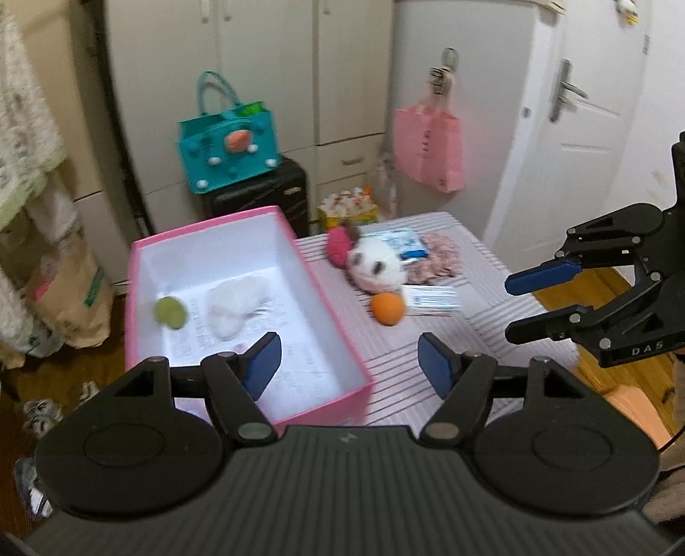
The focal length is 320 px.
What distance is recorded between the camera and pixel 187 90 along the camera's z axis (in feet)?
2.71

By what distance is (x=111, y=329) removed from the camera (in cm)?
110.4

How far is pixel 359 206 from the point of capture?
1.41 meters

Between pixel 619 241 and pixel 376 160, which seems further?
pixel 376 160

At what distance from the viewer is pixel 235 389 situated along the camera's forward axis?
8.2cm

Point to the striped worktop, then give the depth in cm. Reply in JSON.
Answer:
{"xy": [397, 362], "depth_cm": 37.9}

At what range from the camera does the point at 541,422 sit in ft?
0.18

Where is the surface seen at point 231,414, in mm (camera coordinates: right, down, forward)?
(-28, 36, 67)

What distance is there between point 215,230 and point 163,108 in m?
0.73

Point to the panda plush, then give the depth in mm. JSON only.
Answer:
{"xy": [377, 265], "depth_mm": 415}

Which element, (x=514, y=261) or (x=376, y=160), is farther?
(x=376, y=160)

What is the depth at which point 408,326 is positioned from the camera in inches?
16.65

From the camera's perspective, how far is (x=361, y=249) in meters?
0.44

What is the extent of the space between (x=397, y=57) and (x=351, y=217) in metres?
0.74

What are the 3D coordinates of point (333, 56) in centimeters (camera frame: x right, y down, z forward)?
(-4.6, -78.0, 101.3)

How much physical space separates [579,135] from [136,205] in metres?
1.81

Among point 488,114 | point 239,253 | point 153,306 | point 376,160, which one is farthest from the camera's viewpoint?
point 376,160

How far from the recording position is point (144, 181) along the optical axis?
918 millimetres

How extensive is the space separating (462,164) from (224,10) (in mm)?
957
